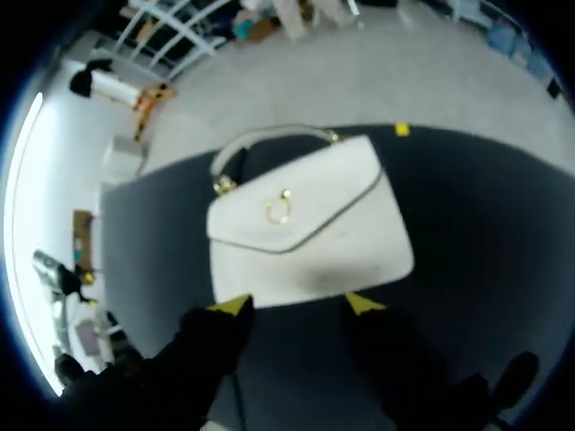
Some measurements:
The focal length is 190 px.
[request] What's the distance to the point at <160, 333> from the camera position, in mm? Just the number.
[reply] 348
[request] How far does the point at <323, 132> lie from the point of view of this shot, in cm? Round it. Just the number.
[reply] 21
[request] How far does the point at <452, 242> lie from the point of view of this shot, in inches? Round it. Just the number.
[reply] 6
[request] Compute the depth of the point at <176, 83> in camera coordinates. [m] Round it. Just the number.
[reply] 2.03
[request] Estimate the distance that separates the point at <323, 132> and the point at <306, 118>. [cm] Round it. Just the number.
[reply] 101
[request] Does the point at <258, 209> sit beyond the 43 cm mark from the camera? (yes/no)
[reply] no
